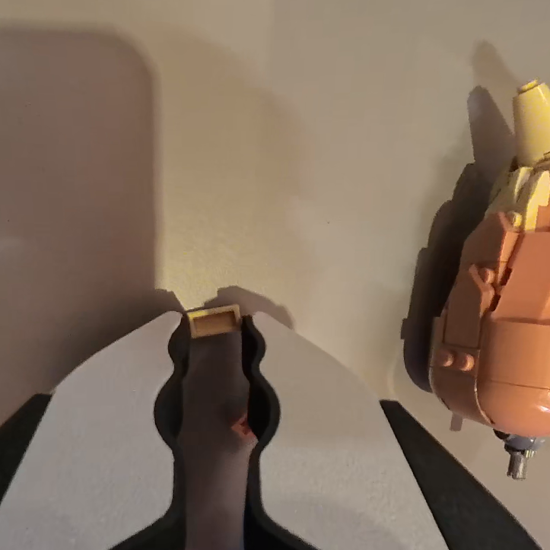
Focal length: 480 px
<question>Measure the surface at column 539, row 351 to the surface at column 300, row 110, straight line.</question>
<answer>The distance is about 3.7 inches.</answer>
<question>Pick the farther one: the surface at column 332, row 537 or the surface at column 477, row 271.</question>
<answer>I think the surface at column 477, row 271.</answer>
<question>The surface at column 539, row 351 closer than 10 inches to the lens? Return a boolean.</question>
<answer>true</answer>
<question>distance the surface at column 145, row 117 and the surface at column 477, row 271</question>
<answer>About 4.1 inches apart.</answer>
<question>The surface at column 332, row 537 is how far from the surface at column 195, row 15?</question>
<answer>approx 5.4 inches</answer>
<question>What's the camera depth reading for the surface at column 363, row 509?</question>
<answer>It's about 2.8 inches away.</answer>
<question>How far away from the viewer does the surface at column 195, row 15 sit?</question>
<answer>5.7 inches or so.</answer>
